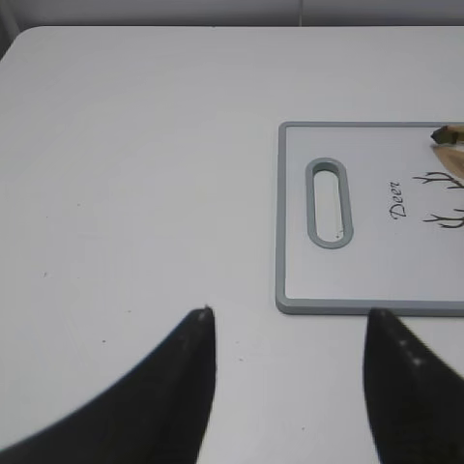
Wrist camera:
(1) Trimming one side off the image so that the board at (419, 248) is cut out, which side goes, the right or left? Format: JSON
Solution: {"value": "right"}
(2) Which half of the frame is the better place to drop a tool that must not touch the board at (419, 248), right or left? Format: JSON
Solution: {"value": "left"}
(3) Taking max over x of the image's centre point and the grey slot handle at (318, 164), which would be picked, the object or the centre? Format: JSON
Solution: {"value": "the object"}
